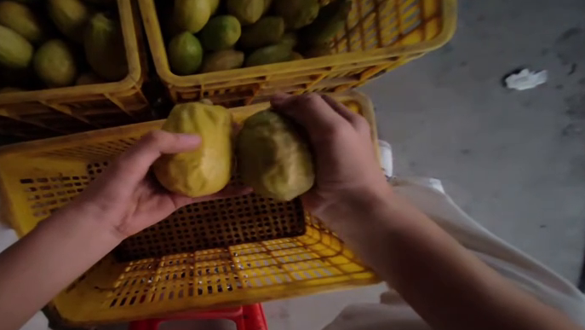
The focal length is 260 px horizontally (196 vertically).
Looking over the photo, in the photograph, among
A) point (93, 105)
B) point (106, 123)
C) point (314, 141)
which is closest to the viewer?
point (314, 141)

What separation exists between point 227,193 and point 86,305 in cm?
36.9

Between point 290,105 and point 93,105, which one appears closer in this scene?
point 290,105

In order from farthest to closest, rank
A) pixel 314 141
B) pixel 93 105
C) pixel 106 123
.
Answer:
pixel 106 123
pixel 93 105
pixel 314 141

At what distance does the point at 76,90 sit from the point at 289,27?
384 millimetres

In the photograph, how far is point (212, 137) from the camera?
6.98 inches

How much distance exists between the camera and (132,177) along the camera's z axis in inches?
5.82

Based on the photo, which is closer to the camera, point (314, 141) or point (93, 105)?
point (314, 141)

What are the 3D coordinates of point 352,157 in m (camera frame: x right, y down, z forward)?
(0.033, -0.004, 0.179)

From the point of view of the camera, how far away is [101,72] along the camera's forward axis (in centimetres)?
33.7

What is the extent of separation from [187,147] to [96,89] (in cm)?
24.4

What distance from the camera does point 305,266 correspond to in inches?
17.73

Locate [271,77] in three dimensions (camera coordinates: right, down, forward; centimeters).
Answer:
(-2.9, -14.1, 37.2)

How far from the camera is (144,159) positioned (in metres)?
0.15

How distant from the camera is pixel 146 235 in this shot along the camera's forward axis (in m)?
0.51

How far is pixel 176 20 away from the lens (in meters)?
0.43

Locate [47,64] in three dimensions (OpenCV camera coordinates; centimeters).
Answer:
(-33.1, -19.5, 32.2)

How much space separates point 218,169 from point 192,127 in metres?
0.04

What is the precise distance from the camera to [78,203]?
0.465 ft

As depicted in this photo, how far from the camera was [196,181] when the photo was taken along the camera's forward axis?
0.17 metres

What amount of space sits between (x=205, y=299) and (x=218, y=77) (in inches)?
15.55

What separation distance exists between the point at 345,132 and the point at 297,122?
2.9 cm
